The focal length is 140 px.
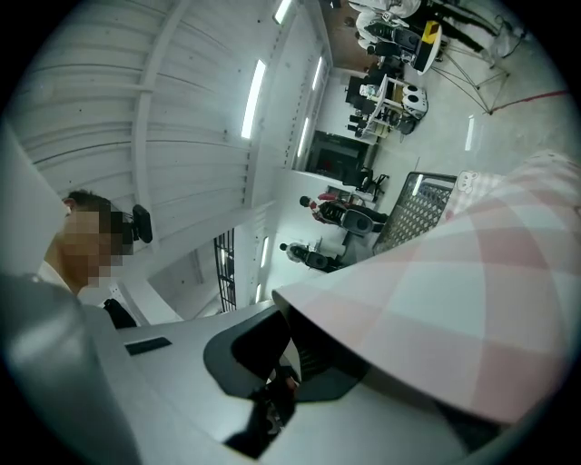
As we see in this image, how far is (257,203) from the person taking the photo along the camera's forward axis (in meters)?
3.333

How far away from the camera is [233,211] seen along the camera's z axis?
8.675 ft

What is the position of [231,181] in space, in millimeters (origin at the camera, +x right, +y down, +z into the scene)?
(-1101, -946, 2297)

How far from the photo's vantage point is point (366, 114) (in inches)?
99.24

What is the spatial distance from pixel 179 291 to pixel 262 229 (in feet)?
15.786

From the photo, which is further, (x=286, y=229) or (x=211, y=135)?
(x=286, y=229)

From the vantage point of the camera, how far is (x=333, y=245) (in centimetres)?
382.3

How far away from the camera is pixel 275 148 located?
3.186 m

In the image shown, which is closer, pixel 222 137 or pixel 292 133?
pixel 222 137

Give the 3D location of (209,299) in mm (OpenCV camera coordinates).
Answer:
(-4223, 3407, 6039)

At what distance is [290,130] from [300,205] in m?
2.285

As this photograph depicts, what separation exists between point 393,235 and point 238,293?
15.631 ft

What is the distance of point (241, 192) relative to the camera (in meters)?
2.704

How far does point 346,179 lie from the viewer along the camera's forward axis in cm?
347.0

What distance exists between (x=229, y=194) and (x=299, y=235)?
7.665 feet

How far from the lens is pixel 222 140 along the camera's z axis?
67.95 inches

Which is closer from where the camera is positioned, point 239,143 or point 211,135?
point 211,135

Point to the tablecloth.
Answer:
(454, 299)
